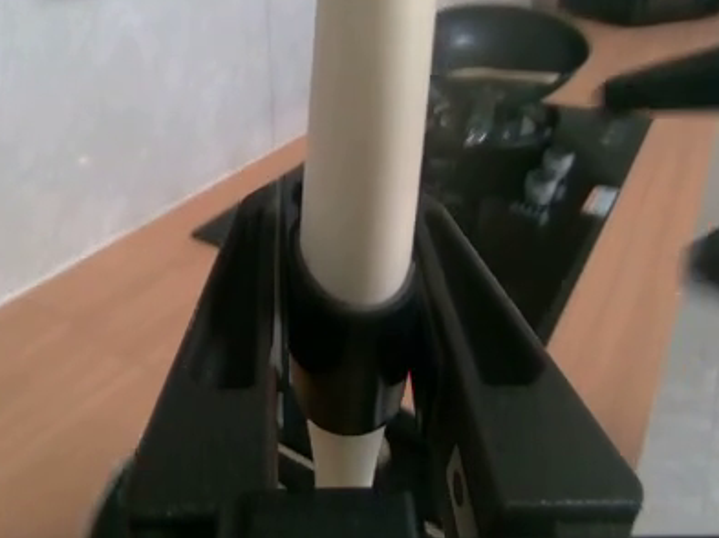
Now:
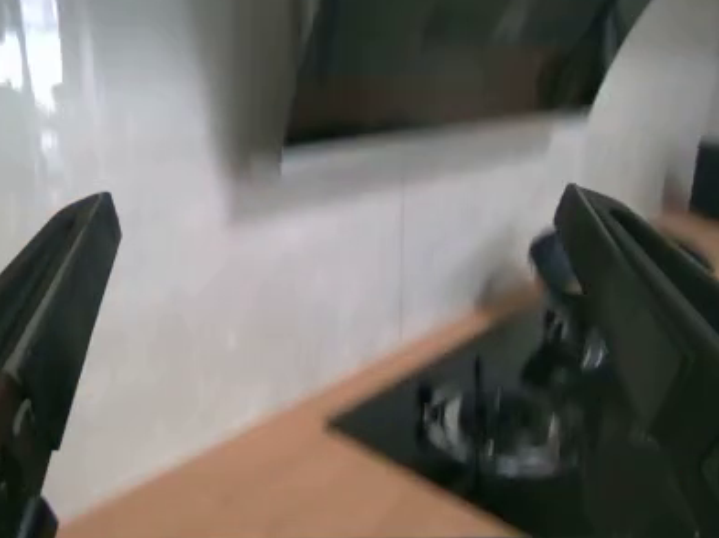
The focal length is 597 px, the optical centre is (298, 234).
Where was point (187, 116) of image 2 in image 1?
out of view
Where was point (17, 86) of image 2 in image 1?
out of view
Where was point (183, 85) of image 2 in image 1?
out of view
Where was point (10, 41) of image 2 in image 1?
out of view
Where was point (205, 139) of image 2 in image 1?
out of view
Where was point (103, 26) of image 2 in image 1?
out of view
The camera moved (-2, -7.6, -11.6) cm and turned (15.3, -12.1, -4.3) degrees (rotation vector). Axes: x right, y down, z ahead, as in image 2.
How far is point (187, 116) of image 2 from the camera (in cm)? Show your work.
Same point in image 1: out of view, so can't triangulate
Depth ≈ 73.3 cm
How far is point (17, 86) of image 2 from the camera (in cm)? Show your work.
Same point in image 1: out of view, so can't triangulate
Depth ≈ 58.5 cm
